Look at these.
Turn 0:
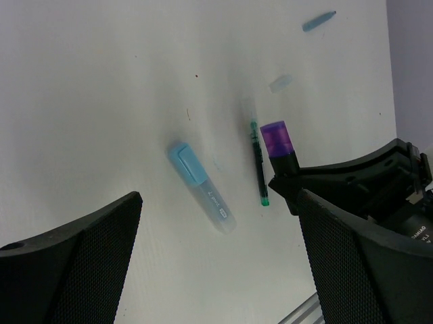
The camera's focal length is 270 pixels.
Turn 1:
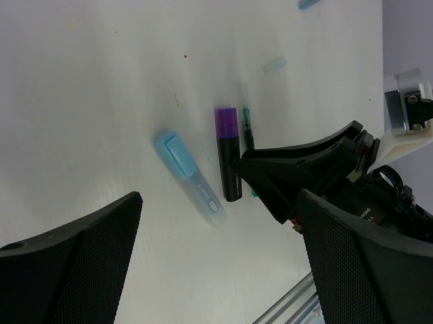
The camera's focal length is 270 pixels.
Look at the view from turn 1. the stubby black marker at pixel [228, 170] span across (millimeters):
23
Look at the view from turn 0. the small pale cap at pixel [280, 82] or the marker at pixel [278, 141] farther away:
small pale cap
